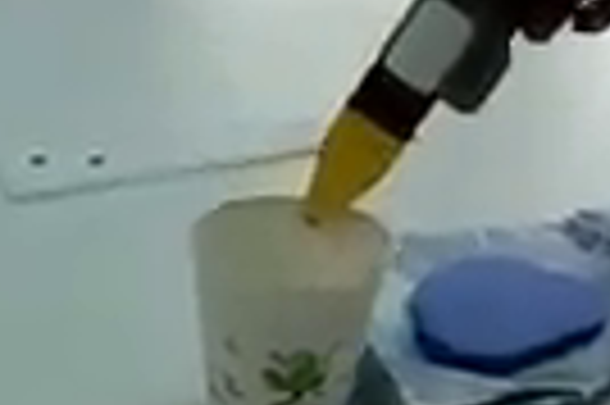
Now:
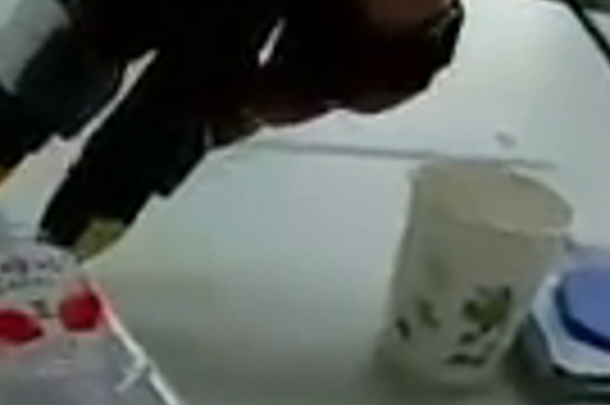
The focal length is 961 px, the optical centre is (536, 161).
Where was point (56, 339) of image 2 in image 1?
out of view
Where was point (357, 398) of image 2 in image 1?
out of view
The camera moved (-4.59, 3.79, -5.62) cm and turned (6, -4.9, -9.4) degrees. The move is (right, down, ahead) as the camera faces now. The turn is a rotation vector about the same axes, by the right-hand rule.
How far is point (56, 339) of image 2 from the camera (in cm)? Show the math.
Match in image 1: out of view, so can't triangulate
Depth: about 23.6 cm
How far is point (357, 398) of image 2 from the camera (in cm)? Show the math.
Match in image 1: out of view, so can't triangulate
Depth: about 36.2 cm
